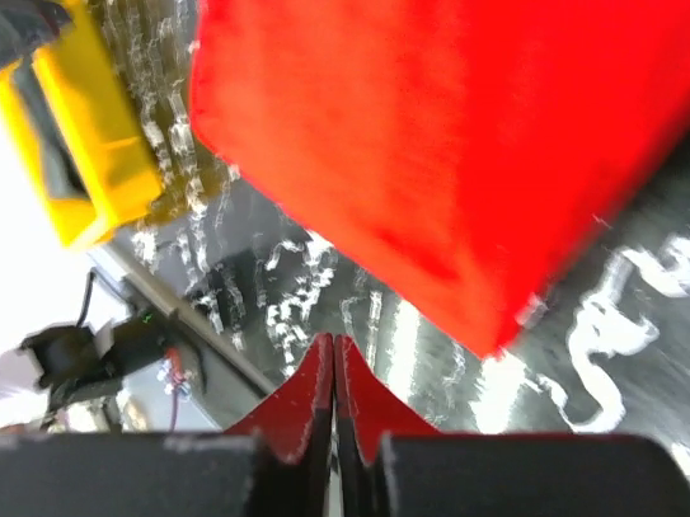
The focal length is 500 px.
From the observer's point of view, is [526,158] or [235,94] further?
[235,94]

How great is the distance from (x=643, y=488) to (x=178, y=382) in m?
0.645

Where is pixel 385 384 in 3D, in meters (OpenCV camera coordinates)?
(0.025, 0.078, 0.307)

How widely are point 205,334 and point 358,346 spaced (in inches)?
9.97

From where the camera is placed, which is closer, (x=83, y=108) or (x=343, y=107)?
(x=343, y=107)

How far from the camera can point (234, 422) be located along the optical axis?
1.755 feet

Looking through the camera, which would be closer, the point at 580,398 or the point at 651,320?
the point at 651,320

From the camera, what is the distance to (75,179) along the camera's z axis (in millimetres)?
561

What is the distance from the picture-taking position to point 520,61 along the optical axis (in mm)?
148

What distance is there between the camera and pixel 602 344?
0.629ft

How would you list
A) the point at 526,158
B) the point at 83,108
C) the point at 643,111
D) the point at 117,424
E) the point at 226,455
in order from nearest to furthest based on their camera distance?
the point at 226,455
the point at 643,111
the point at 526,158
the point at 83,108
the point at 117,424

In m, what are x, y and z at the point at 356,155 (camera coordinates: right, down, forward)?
(0.005, -0.042, 0.206)

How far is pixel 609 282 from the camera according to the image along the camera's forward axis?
182 mm

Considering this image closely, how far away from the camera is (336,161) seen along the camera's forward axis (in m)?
0.216

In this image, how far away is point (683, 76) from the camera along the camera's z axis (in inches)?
4.96

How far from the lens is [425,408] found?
0.287 metres

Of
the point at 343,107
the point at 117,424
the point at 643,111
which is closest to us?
the point at 643,111

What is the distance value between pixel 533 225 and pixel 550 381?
89 millimetres

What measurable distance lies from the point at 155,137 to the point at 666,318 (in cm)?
39.9

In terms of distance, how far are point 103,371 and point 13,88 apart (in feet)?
1.083

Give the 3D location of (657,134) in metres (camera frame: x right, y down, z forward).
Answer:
(0.083, -0.033, 0.133)

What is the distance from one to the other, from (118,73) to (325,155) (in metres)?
0.314

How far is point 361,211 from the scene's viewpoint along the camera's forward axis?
0.216 metres
